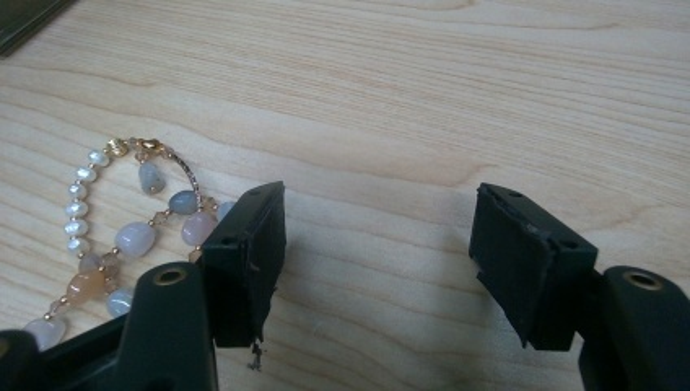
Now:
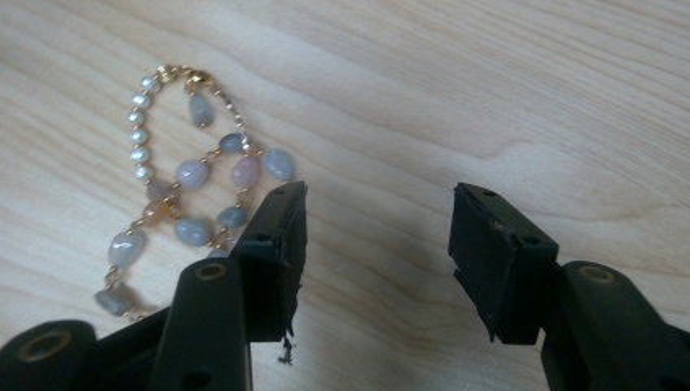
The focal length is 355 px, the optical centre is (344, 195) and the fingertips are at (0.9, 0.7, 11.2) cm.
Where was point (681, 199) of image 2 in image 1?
[663, 199]
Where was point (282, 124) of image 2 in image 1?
[239, 180]
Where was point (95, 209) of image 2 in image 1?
[10, 299]
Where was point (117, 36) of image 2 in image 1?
[70, 123]
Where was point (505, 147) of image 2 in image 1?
[472, 173]
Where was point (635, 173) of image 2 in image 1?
[608, 181]
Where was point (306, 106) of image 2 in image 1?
[263, 161]
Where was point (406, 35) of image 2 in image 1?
[355, 93]
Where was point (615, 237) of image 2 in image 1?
[616, 244]
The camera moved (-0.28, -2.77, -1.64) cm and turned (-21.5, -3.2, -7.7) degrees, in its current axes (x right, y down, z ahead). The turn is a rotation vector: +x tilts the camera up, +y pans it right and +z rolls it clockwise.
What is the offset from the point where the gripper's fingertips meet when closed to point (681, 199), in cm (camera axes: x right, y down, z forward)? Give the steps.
Same point in image 1: (663, 199)
Lens distortion: small
With the camera's turn undone = (663, 199) rotated by (21.5, 3.2, 7.7) degrees = (723, 107)
Disparity in y = 107 - 199 = -92 px
Pixels from centre = 107 - 195 = -88 px
Depth = (focal length * move down - pixels from centre * move ahead) / disparity = (355 * (-2.77) - (-88) * (-1.64)) / (-92) = (-983.35 - 144.32) / (-92) = -1127.67 / (-92) = 12.3 cm
Right of the camera = (x - centre x) * depth / focal length = (681 - 344) * 12.3 / 355 = 11.7 cm
Down from the camera = (y - centre y) * depth / focal length = (199 - 195) * 12.3 / 355 = 0.1 cm
From the fingertips = (right, down, depth) - fingertips = (11.7, 0.1, 12.3) - (0.9, 0.7, 11.2) = (10.8, -0.6, 1.1) cm
Between the fingers? no
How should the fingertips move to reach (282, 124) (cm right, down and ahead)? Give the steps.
Same point in image 1: (239, 180)
Lens distortion: small
With the camera's turn undone = (239, 180) rotated by (21.5, 3.2, 7.7) degrees = (264, 25)
Disparity in y = 25 - 124 = -99 px
Pixels from centre = 25 - 195 = -170 px
Depth = (focal length * move down - pixels from centre * move ahead) / disparity = (355 * (-2.77) - (-170) * (-1.64)) / (-99) = (-983.35 - 278.8) / (-99) = -1262.15 / (-99) = 12.7 cm
Right of the camera = (x - centre x) * depth / focal length = (282 - 344) * 12.7 / 355 = -2.2 cm
Down from the camera = (y - centre y) * depth / focal length = (124 - 195) * 12.7 / 355 = -2.5 cm
From the fingertips = (right, down, depth) - fingertips = (-2.2, -2.5, 12.7) - (0.9, 0.7, 11.2) = (-3.1, -3.2, 1.5) cm
Between the fingers? no
